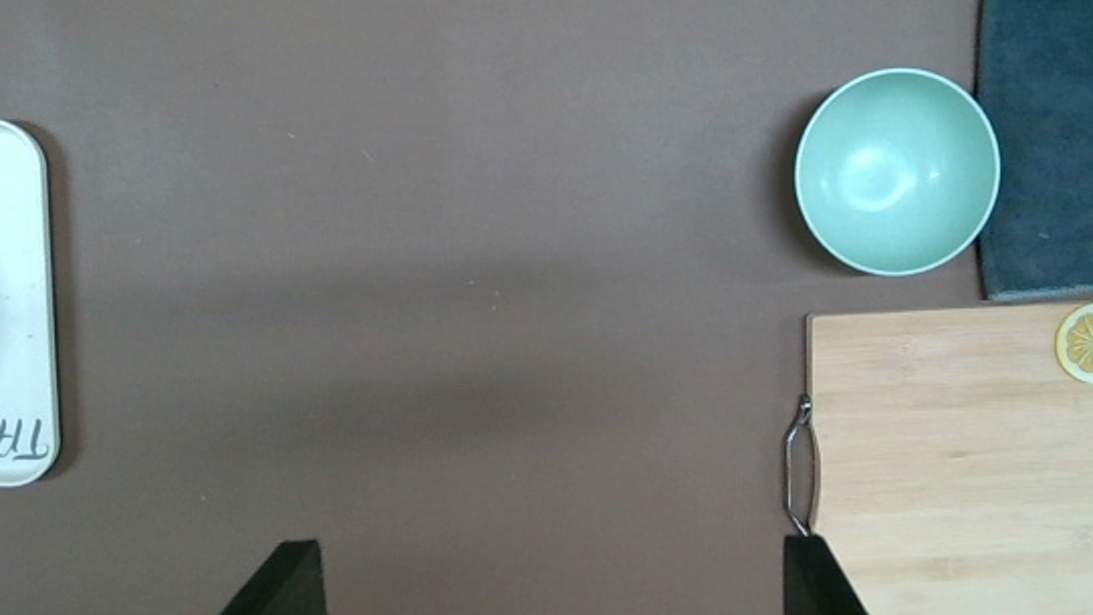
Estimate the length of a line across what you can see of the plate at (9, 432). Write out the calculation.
Actual span ≈ 26.3 cm
Edges: (8, 124), (8, 484)
Apparent span = 484 - 124 = 360 px
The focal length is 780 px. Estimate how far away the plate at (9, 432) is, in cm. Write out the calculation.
Depth = focal length * actual span / apparent span = 780 * 26.3 / 360 = 57.0 cm
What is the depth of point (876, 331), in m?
0.554
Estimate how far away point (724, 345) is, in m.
0.565
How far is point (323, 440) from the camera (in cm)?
57.1
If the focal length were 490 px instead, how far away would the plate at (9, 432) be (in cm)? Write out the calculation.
Depth = focal length * actual span / apparent span = 490 * 26.3 / 360 = 35.8 cm
